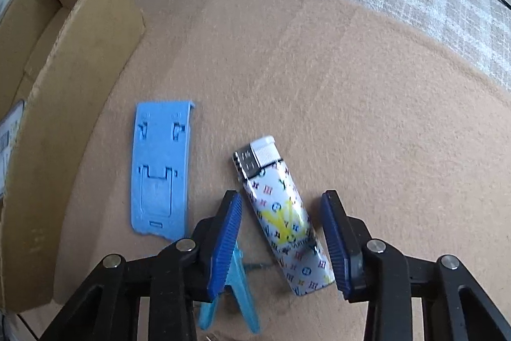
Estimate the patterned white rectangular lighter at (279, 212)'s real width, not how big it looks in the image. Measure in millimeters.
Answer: 23 millimeters.
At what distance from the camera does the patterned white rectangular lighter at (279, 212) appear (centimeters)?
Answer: 11.5 centimeters.
